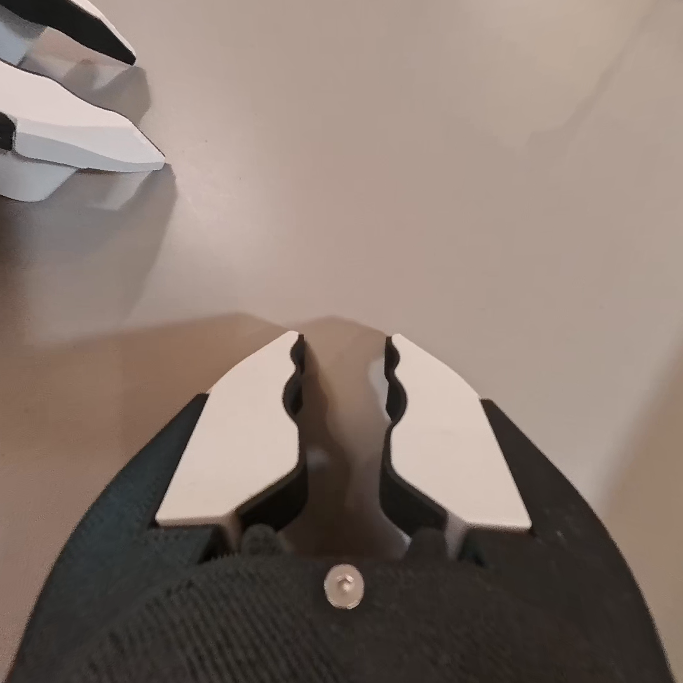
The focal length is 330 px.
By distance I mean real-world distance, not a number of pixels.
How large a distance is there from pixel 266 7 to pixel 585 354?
24.6cm

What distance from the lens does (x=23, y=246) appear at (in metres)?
0.159

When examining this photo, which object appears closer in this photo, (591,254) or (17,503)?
(17,503)

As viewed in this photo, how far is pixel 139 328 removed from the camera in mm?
150

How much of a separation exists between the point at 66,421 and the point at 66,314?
4.7 cm

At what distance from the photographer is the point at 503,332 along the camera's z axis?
15.0cm

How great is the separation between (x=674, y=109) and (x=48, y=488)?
0.349m

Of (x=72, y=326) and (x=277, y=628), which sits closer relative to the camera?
(x=277, y=628)

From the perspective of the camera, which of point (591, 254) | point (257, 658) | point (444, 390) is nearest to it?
point (257, 658)

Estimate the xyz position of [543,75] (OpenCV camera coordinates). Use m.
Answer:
(0.109, -0.142, 0.184)

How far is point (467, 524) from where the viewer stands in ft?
0.201

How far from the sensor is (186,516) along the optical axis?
0.204 ft

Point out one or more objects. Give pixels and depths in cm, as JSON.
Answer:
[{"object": "table", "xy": [421, 153], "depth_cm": 17.2}]

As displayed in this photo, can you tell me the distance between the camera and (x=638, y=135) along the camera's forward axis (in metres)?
0.175

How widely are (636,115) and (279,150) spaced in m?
0.187

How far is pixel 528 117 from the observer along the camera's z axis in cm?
17.8

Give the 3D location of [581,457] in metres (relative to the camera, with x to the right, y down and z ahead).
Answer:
(0.102, 0.050, 0.137)

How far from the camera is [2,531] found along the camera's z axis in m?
0.130
